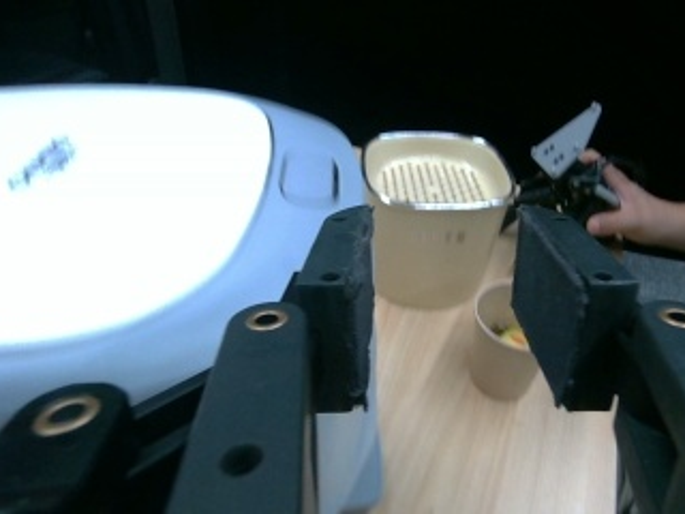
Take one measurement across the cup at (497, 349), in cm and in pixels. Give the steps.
Actual span ≈ 9.7 cm
Edge pixels: (479, 294), (514, 400)
Span in pixels = √((514 − 479)² + (400 − 294)²) = 112 px
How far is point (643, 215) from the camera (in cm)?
50.5
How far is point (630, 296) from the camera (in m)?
0.08
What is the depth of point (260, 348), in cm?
6.8
